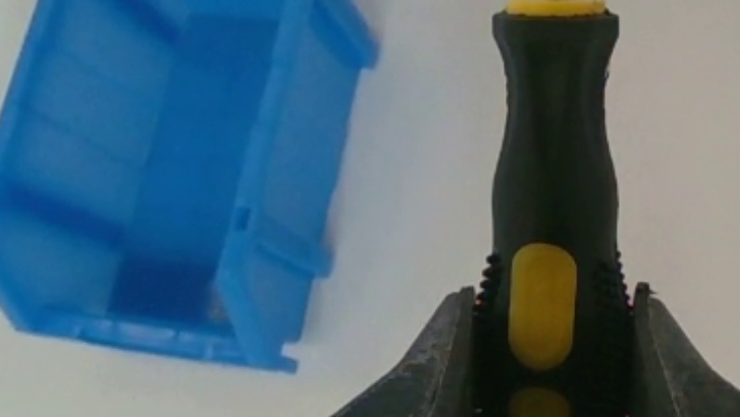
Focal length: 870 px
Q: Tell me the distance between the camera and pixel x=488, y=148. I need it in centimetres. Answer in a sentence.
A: It's 52.4 cm away.
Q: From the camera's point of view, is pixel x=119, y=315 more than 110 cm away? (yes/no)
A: no
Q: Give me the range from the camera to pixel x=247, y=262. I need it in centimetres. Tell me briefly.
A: 43.6 cm, roughly.
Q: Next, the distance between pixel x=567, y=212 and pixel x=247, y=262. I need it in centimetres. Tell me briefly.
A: About 32.4 cm.
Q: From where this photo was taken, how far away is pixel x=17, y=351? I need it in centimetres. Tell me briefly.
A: Estimated at 58.9 cm.
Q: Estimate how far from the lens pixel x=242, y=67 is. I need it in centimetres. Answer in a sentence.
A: The depth is 59.2 cm.
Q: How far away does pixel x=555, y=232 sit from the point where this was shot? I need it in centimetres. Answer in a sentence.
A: I'd estimate 12.5 cm.
